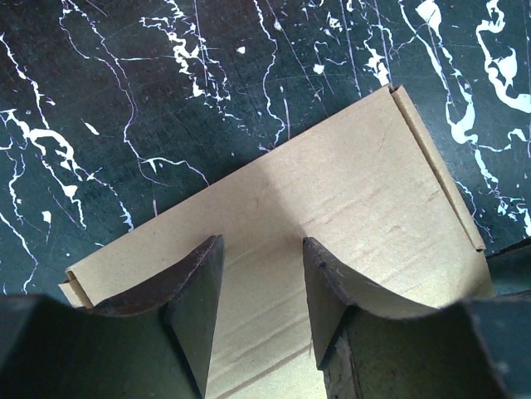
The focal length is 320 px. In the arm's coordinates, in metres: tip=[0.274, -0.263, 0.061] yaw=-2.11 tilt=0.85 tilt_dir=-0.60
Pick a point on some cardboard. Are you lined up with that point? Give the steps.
Cardboard: pixel (362, 183)
Spot straight below the gripper: (262, 244)
Gap right in the image ≈ 0.047 m
Gap up in the image ≈ 0.029 m
Image right, in the arm's axes = (cos(yaw), sin(yaw)) = (cos(-2.11), sin(-2.11)) = (-0.513, -0.858)
Image up, in the arm's axes = (-sin(yaw), cos(yaw)) = (0.858, -0.513)
Move = gap right · image right + gap up · image up = 0.047 · (-0.513, -0.858) + 0.029 · (0.858, -0.513) = (0.001, -0.055) m
New position = tip + move = (0.274, -0.263) + (0.001, -0.055) = (0.275, -0.318) m
Length of the move = √(0.001² + (-0.055)²) = 0.055 m
Lined up (within 0.02 m)? 0.055 ≥ 0.02, so no
